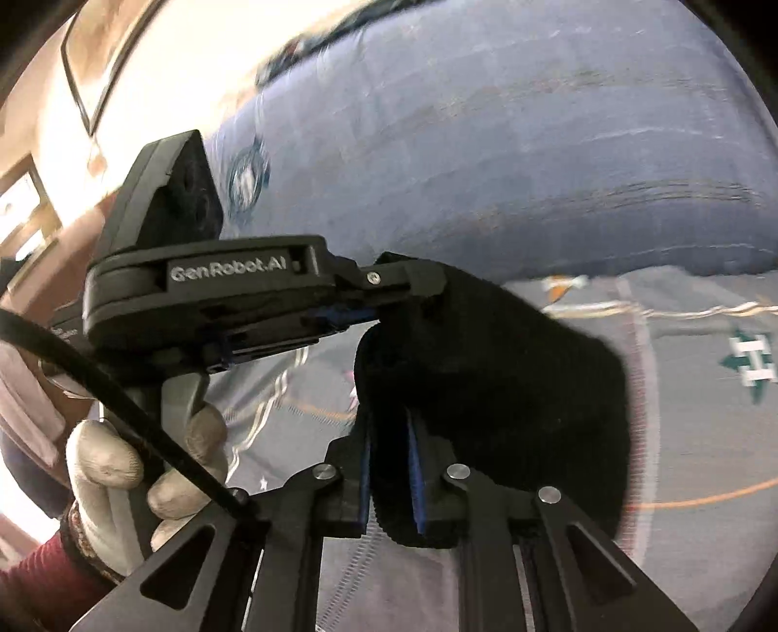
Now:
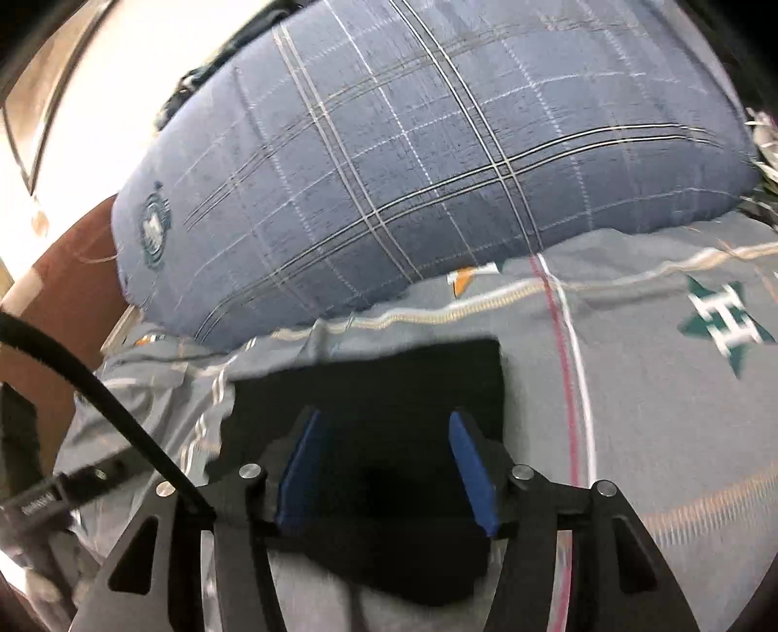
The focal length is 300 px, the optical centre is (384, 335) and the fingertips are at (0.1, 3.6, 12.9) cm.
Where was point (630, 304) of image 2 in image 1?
[687, 335]
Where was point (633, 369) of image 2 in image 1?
[684, 386]
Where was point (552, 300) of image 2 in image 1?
[634, 321]
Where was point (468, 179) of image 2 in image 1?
[571, 200]
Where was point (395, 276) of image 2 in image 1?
[495, 272]
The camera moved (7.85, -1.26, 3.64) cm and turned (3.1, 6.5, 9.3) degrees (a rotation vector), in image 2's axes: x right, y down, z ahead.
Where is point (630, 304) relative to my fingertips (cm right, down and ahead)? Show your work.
Same point in image 1: (687, 335)
Lens distortion: too large to triangulate
Depth ~ 17.5 cm
Right of the camera ~ 19.4 cm
Down from the camera ~ -2.4 cm
Offset = (right, down, depth) - fingertips = (19.4, -2.4, 17.5) - (0.1, 3.6, 12.9) = (19.3, -6.0, 4.6) cm
Between the fingers? no
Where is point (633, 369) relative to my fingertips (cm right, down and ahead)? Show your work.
Same point in image 1: (684, 386)
Lens distortion: too large to triangulate
Depth ~ 14.4 cm
Right of the camera ~ 16.3 cm
Down from the camera ~ 2.2 cm
Offset = (right, down, depth) - fingertips = (16.3, 2.2, 14.4) - (0.1, 3.6, 12.9) = (16.2, -1.4, 1.5) cm
Between the fingers? no
